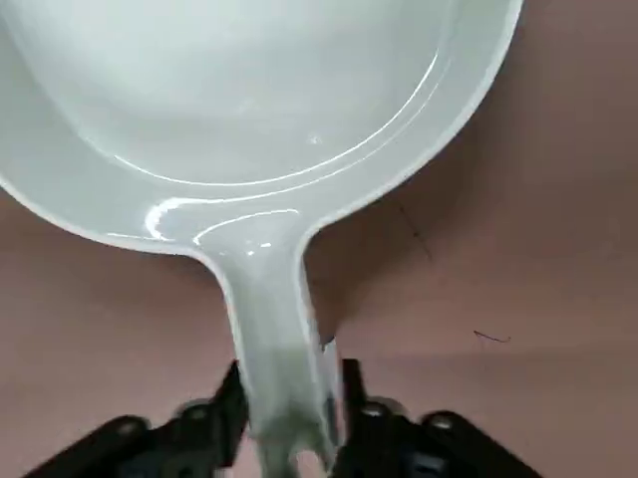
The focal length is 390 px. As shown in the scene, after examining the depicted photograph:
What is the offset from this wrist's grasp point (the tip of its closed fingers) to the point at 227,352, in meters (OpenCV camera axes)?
(-0.045, 0.010, 0.069)

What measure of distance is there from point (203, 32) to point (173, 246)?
10.0cm

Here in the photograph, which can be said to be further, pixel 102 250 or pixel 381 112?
pixel 102 250

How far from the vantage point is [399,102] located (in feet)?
0.556

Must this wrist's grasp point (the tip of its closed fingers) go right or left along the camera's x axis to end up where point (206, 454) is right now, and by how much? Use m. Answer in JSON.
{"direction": "left", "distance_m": 0.019}

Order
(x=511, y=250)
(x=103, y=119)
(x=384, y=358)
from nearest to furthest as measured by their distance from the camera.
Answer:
(x=103, y=119)
(x=511, y=250)
(x=384, y=358)

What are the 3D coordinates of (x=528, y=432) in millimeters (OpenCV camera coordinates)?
(124, 114, 227)

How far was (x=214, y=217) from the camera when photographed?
16.3 cm

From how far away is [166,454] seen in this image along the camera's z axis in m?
0.087

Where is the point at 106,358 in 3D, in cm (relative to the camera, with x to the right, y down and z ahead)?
(-12.9, 7.1, 23.1)

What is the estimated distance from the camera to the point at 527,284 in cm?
20.2

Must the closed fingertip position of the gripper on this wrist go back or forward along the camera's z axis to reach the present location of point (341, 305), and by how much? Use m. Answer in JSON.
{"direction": "forward", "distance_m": 0.056}

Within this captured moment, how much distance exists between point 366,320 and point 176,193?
0.118 metres

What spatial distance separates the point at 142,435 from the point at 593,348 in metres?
0.225

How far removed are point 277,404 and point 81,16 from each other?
18.4 centimetres

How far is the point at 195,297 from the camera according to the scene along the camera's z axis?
21.6cm

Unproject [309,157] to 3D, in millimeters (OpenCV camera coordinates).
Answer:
(-5, -39, 179)

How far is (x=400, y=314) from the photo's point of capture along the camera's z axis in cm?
21.1

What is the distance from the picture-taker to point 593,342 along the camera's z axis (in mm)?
209

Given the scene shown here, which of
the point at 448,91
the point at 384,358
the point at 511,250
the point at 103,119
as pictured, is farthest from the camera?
the point at 384,358

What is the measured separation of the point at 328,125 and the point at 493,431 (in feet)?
0.660

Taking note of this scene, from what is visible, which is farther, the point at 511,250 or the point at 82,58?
the point at 511,250

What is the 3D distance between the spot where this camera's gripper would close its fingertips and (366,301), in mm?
68

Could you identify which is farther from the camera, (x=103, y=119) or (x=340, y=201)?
(x=103, y=119)

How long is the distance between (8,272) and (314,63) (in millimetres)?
207

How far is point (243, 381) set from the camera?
0.134m

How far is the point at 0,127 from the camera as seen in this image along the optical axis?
14.8cm
